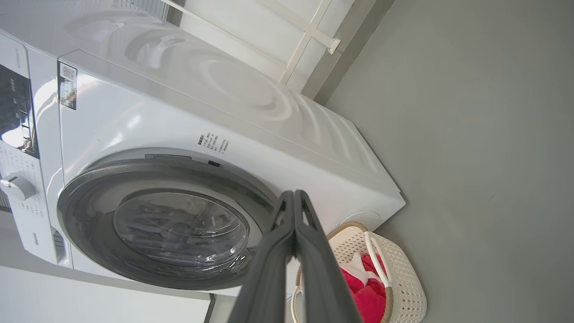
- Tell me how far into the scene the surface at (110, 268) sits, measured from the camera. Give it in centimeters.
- Approximately 53.6 cm.
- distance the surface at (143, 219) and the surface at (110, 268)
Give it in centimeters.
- Approximately 17.9 cm.
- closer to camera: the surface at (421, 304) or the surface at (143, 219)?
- The surface at (421, 304).
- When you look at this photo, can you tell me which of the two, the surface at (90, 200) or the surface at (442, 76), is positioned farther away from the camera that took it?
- The surface at (442, 76).
